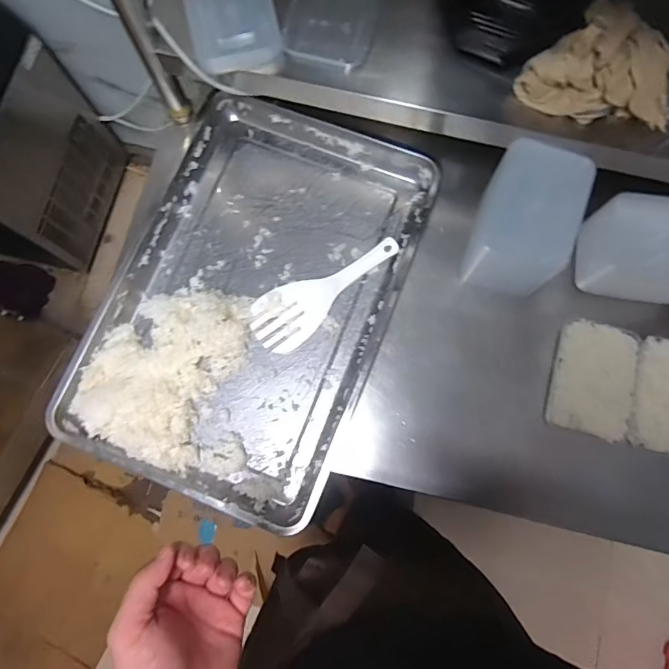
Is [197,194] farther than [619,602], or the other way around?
[619,602]

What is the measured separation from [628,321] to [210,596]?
2.248 ft

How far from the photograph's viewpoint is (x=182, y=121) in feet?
2.521

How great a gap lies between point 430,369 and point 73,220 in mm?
1288

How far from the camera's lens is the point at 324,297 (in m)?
0.693

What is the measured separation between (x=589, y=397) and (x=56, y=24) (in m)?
1.445

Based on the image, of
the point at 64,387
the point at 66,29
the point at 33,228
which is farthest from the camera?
the point at 33,228

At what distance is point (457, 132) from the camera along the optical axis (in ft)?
2.208

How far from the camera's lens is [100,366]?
2.167 feet

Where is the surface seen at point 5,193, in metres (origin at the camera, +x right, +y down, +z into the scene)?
(-0.841, -0.360, 1.172)

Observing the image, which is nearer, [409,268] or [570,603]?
[409,268]

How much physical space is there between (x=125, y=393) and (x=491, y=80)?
657 millimetres

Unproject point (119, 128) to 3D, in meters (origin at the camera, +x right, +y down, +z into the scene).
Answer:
(-0.702, -0.672, 1.500)

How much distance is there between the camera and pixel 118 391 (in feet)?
2.072

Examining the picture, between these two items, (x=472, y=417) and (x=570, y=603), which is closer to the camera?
(x=472, y=417)

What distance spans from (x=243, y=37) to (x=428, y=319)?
463 millimetres

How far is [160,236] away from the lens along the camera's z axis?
71.5 centimetres

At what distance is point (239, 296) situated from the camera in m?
0.694

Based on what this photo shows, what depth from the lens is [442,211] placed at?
73.8 centimetres

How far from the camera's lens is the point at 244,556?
1.368 metres

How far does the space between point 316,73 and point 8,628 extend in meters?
1.643

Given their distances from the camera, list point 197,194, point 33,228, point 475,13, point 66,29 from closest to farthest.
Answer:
point 475,13
point 197,194
point 66,29
point 33,228

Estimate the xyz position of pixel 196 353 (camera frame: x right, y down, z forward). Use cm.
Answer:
(-19.9, 2.8, 66.2)
